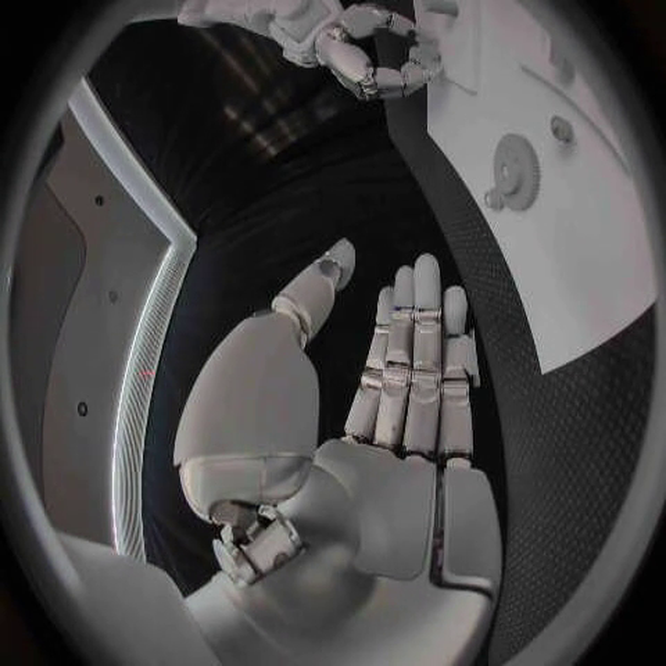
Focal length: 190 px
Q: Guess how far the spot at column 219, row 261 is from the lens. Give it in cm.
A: 122.8
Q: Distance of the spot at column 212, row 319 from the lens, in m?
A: 1.038
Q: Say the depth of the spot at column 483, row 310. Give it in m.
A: 0.227
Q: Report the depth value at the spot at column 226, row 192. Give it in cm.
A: 135.9
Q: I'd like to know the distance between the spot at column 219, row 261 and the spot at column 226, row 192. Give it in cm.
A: 61.1
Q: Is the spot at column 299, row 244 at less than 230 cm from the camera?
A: Yep.
